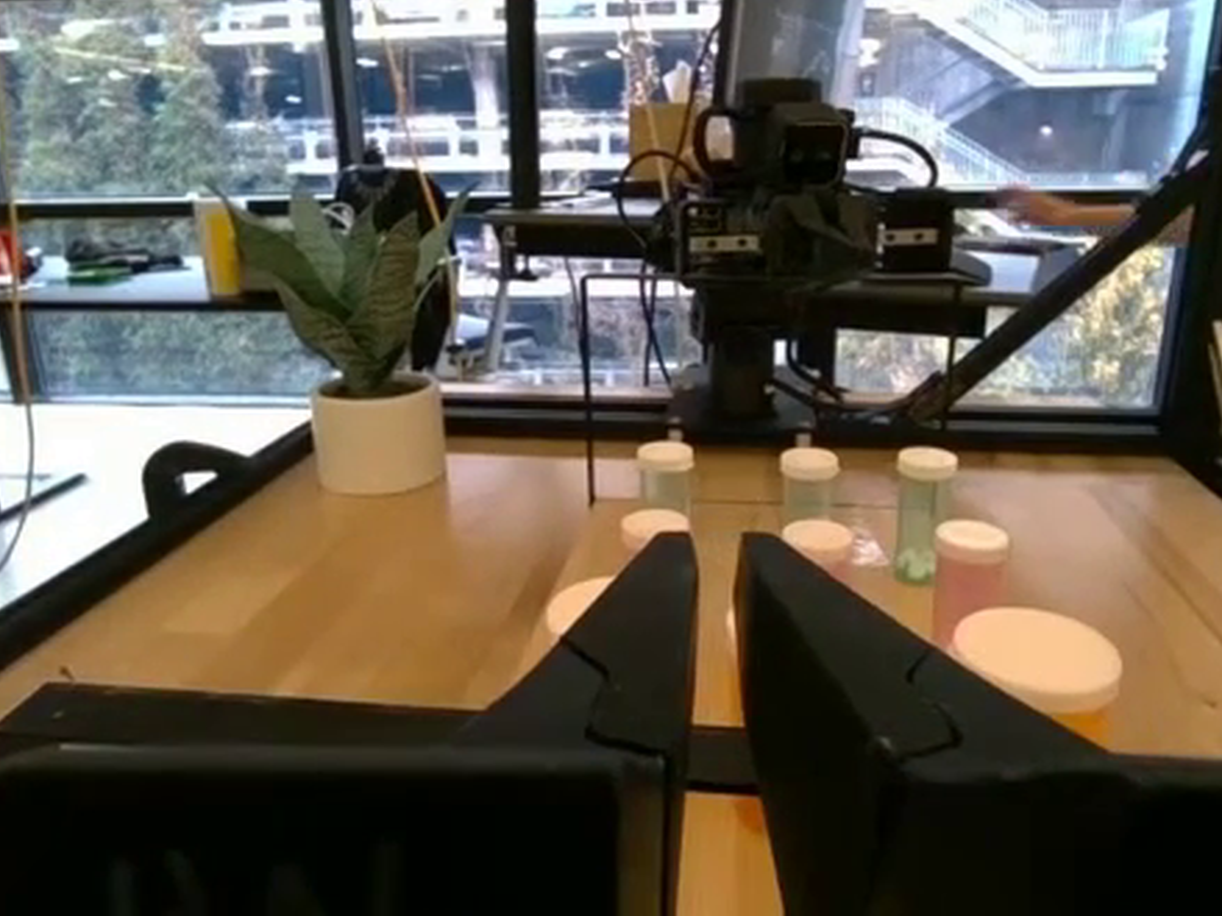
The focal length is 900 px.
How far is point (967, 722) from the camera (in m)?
0.062
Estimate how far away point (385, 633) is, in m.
0.488
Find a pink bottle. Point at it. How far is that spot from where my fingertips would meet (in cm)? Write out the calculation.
Where the fingertips would meet: at (721, 582), depth: about 11.0 cm
Pink bottle: at (972, 544), depth: about 33.8 cm
Ahead = object depth - fingertip depth = 33.8 - 11.0 = 22.8 cm
Right of the fingertips: about 11.6 cm
Down from the fingertips: about 2.6 cm
Distance = sqrt(ahead^2 + right^2 + down^2) = sqrt(22.8^2 + 11.6^2 + 2.6^2) = 25.7 cm
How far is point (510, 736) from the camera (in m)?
0.061
